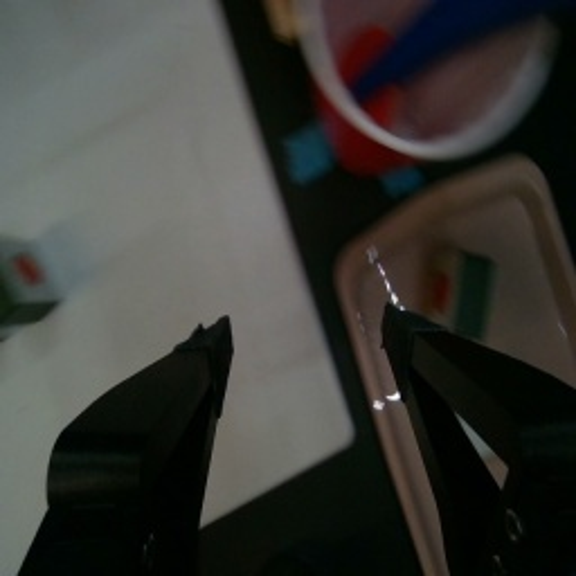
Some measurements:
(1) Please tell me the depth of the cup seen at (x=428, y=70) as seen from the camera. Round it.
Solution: 0.19 metres
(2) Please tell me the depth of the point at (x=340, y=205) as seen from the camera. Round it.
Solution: 0.24 metres
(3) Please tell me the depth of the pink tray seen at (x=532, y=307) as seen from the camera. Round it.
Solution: 0.23 metres
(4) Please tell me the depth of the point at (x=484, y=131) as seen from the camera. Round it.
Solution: 0.14 metres
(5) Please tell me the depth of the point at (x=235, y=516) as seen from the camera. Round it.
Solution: 0.24 metres
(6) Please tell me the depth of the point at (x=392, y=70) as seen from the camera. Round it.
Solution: 0.19 metres
